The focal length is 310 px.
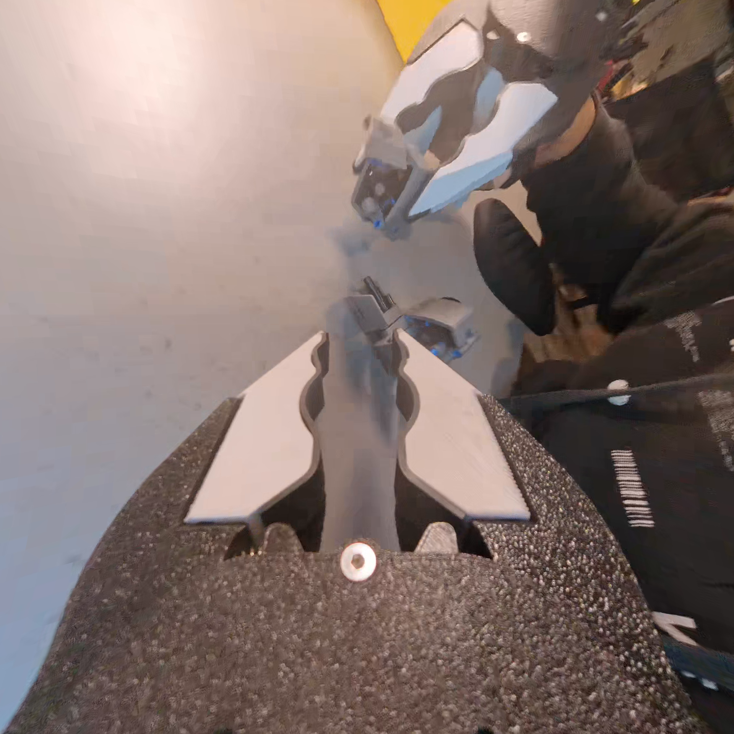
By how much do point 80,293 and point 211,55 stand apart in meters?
0.15

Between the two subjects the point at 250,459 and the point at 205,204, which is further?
the point at 205,204

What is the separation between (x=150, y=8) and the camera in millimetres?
148

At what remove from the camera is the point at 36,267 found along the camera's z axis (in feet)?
0.34

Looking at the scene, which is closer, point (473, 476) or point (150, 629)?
point (150, 629)

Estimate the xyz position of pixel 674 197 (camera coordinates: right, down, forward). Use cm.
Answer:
(91.8, -50.7, 91.9)

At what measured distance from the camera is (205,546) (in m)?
0.06

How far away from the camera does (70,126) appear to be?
0.12m

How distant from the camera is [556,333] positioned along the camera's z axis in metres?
0.58

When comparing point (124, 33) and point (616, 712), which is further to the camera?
point (124, 33)

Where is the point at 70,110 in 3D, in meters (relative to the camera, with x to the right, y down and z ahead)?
(-0.114, -0.098, 0.118)

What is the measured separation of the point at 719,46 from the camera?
3.82 m

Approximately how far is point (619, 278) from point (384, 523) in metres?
0.38

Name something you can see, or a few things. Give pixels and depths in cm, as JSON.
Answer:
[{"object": "grey table", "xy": [158, 238], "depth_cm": 12.9}]

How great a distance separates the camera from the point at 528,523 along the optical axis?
0.06 m

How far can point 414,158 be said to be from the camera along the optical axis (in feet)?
0.52

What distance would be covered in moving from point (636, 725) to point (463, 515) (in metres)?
0.03

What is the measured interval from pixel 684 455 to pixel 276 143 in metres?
0.30
